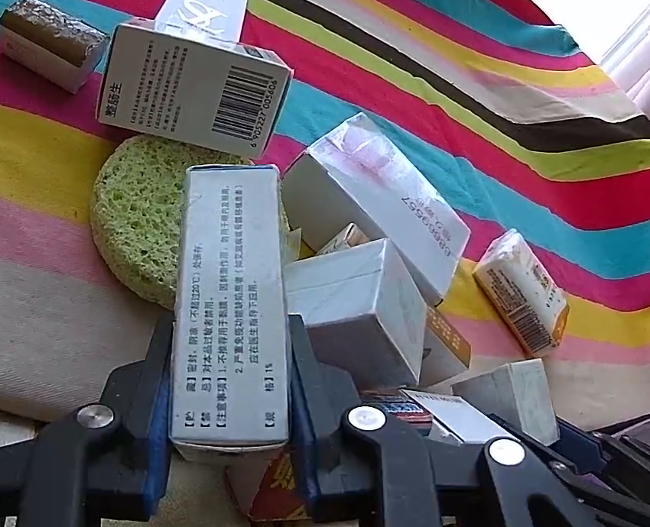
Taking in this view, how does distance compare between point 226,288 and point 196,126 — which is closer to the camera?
point 226,288

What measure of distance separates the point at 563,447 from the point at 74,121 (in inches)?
10.48

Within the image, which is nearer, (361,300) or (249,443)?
(249,443)

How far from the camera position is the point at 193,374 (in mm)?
92

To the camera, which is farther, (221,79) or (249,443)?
(221,79)

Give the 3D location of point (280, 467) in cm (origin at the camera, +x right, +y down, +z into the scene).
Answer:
(-1.0, 5.8, 12.4)

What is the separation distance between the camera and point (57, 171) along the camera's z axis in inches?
5.93

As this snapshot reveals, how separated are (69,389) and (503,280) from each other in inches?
9.46

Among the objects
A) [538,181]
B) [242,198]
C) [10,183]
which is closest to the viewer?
[242,198]

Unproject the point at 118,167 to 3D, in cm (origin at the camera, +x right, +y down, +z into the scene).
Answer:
(-7.2, -3.3, 15.1)

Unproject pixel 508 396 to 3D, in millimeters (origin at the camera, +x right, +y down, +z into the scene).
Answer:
(81, 58, 189)

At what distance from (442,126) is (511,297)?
0.181 meters

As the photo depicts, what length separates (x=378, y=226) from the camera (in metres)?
0.191

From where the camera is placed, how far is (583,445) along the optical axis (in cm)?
18.9

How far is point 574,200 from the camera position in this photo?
52.8 centimetres

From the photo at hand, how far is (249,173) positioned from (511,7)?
0.706 m

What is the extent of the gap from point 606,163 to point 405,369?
54.3 cm

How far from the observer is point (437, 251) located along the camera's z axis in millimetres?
210

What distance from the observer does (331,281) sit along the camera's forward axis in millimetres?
149

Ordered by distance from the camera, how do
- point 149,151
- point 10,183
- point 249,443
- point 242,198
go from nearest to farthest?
point 249,443, point 242,198, point 10,183, point 149,151

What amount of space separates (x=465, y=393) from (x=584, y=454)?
7.1 cm

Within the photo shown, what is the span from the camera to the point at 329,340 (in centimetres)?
14.1

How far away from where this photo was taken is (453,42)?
1.909 ft
